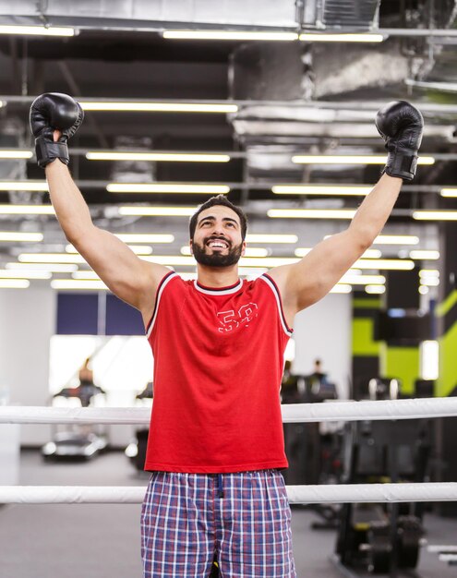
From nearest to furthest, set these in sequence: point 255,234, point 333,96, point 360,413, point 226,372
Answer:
point 226,372, point 360,413, point 333,96, point 255,234

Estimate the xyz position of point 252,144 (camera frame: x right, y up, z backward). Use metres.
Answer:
(0.21, 1.28, -7.51)

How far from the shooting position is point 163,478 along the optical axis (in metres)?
1.88

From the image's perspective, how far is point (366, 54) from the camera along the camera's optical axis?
5969 mm

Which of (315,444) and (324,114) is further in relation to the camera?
(315,444)

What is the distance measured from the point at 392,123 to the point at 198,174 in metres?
10.8

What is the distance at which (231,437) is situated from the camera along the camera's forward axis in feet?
6.14

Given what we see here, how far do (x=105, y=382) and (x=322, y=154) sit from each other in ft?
32.8

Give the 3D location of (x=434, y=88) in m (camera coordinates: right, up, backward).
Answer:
(1.42, 1.39, -5.86)

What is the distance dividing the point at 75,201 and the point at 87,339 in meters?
14.3

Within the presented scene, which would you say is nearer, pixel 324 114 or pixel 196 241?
pixel 196 241

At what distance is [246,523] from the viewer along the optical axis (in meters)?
1.85

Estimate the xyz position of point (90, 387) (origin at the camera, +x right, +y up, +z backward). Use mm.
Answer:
(-2219, -1576, -13594)

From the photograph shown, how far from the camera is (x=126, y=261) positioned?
2.02 meters

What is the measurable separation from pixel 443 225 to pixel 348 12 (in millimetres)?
5185

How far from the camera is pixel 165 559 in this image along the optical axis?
184 cm

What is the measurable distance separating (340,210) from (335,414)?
6.84m

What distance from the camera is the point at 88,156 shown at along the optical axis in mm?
7699

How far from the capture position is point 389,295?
11.5m

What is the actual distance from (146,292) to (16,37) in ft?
22.7

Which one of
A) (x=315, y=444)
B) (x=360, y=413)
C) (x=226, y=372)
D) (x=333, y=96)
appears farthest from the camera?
(x=315, y=444)

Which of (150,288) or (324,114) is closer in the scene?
(150,288)

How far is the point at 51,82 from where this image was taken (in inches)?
414
